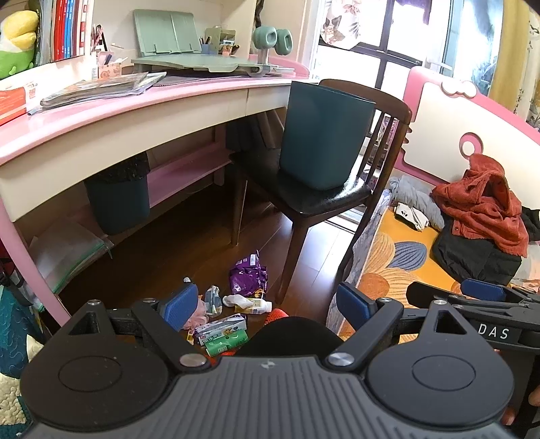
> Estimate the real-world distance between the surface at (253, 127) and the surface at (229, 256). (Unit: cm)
approximately 67.1 centimeters
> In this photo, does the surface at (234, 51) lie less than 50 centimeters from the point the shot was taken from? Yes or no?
no
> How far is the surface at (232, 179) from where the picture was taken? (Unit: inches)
approximately 60.9 inches
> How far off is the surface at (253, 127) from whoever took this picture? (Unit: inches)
approximately 49.2 inches
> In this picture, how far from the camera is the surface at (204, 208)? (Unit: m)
approximately 1.336 meters
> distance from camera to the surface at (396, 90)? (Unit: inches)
approximately 84.6 inches
